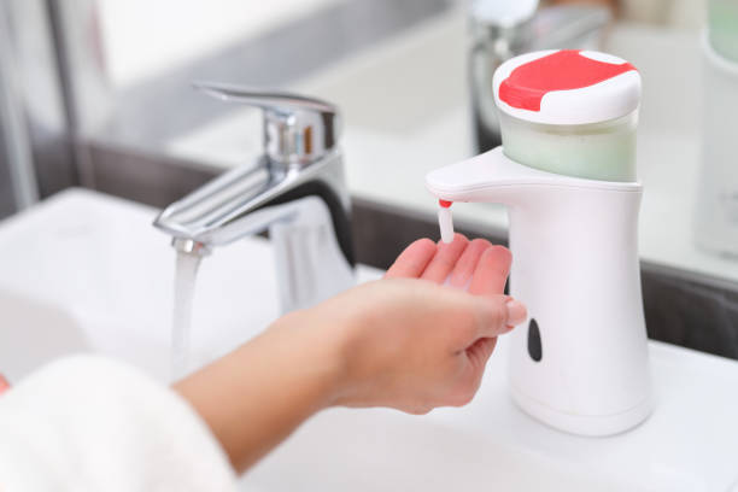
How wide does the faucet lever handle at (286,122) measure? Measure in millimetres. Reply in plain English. Looks like 42 millimetres.
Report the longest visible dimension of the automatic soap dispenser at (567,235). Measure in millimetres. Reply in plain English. 199 millimetres end to end.
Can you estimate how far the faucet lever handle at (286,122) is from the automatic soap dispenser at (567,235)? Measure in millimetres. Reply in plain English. About 195 millimetres.
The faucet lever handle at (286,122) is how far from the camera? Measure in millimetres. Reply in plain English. 841 millimetres from the camera.
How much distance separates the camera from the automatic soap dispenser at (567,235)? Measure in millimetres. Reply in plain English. 737 millimetres from the camera.
